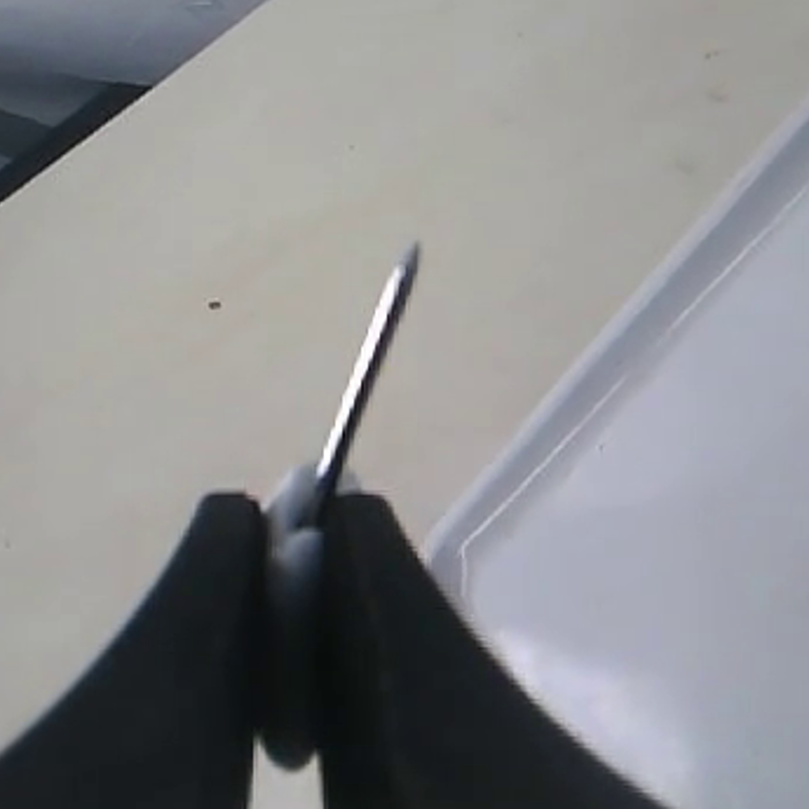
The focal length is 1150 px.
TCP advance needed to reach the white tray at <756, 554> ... 176 mm
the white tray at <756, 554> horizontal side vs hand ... right
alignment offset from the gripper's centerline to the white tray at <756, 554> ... 131 mm right / 119 mm down
